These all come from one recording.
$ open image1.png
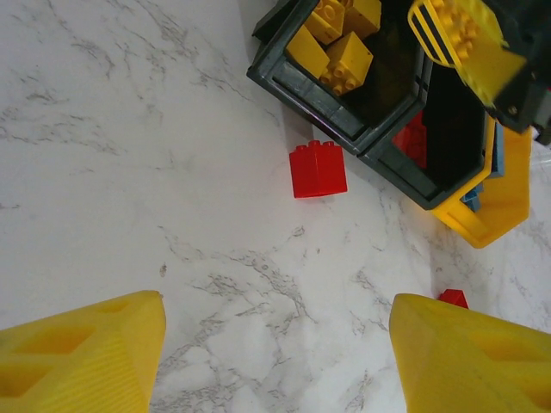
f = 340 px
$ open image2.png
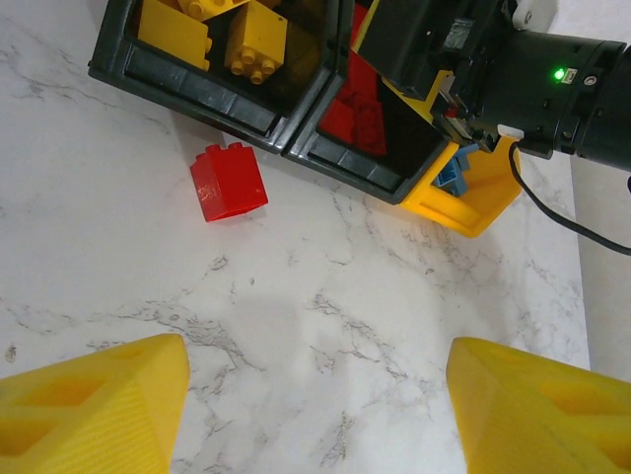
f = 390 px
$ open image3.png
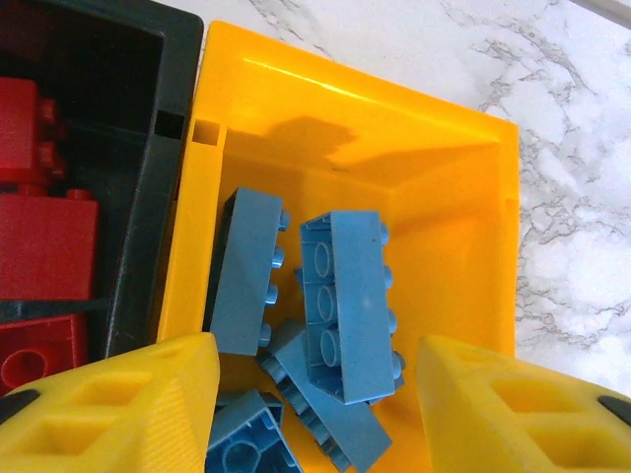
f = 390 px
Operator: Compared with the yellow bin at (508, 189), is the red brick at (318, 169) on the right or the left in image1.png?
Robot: left
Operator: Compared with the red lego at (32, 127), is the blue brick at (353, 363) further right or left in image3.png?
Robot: right
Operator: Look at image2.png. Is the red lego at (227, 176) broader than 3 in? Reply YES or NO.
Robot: NO
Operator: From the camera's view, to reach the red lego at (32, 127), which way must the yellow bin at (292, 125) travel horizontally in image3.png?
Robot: left
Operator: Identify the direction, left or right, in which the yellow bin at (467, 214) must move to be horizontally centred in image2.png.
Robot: left
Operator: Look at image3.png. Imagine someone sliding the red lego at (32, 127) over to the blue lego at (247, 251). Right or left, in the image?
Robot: right
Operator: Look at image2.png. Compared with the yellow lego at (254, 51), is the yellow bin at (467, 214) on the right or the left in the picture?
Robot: right
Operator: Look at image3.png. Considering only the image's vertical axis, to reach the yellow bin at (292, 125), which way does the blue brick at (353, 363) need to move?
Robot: up
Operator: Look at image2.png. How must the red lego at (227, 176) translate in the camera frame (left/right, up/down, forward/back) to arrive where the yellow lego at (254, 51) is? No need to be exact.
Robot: 0 in to the right / 4 in up / 1 in forward
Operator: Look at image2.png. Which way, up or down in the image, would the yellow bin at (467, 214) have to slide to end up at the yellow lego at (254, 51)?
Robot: up
